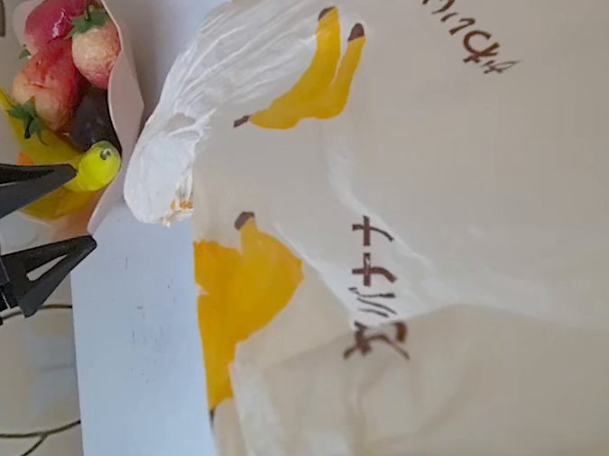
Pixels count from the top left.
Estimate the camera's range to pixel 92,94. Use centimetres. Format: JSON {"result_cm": 58.6}
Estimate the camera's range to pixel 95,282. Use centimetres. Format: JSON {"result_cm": 67.5}
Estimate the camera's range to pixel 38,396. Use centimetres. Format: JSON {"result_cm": 77.4}
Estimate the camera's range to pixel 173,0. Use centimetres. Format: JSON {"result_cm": 54.1}
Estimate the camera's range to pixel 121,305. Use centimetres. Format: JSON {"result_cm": 62.2}
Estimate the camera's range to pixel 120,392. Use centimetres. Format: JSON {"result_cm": 63.2}
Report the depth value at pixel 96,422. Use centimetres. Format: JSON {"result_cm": 67.9}
